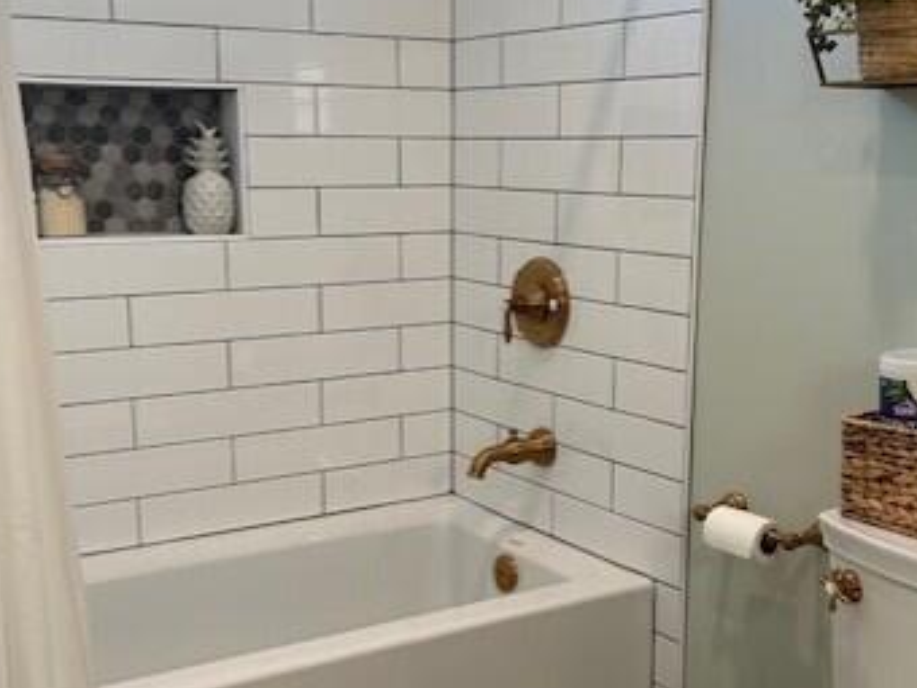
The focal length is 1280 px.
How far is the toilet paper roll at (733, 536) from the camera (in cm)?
214.5
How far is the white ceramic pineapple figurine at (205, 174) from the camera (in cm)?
274.2
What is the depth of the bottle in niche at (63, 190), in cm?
260.7
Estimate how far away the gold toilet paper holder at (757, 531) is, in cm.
213.1
